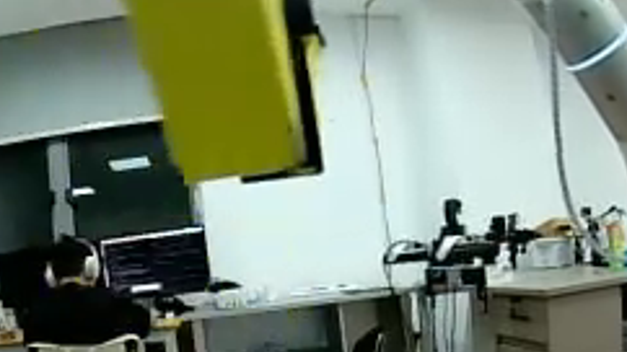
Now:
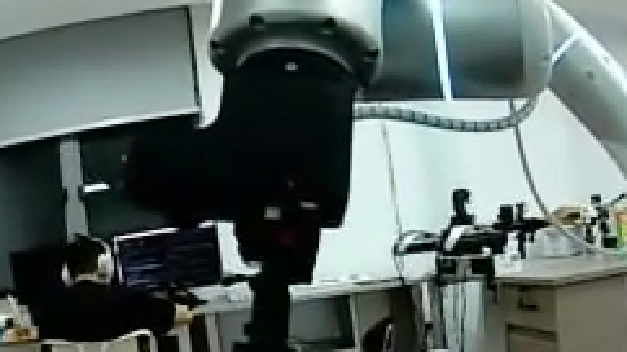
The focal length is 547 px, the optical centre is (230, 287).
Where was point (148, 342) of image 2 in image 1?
[136, 348]
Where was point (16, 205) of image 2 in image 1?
[3, 207]
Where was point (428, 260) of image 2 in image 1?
[418, 269]
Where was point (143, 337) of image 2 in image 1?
[131, 342]
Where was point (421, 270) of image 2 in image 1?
[410, 280]
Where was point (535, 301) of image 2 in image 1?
[526, 312]
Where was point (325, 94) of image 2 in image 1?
moved
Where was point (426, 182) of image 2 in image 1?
[416, 192]
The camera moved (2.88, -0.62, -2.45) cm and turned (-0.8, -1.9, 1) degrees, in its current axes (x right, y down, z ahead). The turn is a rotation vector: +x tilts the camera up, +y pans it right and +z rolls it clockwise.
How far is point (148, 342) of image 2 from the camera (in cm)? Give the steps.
In image 1: (136, 348)
Lens distortion: small
Without the rotation = (136, 348) rotated by (0.8, 1.9, -1) degrees = (156, 341)
Disparity in x = 156 − 148 = 8 px, too small to triangulate
Depth by eye ≈ 189.9 cm
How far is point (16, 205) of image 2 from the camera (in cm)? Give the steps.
In image 1: (3, 207)
Lens distortion: too large to triangulate
Depth by eye ≈ 305.2 cm
